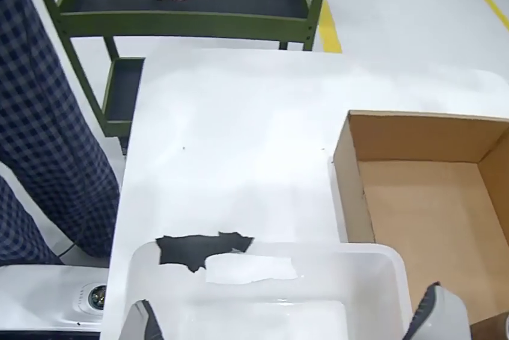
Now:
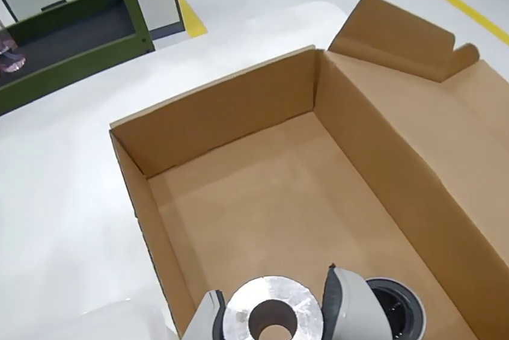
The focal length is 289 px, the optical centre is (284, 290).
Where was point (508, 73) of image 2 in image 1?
out of view
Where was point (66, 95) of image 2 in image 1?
[274, 58]
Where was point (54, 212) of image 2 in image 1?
[251, 153]
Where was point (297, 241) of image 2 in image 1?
[445, 259]
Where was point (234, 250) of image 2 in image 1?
[396, 245]
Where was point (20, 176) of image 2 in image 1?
[223, 109]
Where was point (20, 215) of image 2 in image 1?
[219, 142]
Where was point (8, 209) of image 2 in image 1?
[208, 132]
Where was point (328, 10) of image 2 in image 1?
[501, 86]
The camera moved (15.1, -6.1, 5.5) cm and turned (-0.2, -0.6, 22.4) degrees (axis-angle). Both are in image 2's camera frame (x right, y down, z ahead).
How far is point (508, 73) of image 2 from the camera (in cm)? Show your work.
In image 1: out of view, so can't triangulate
Depth by eye ~ 121.2 cm
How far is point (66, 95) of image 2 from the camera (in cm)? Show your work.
In image 1: (274, 58)
Lens distortion: too large to triangulate
Depth by eye ~ 37.1 cm
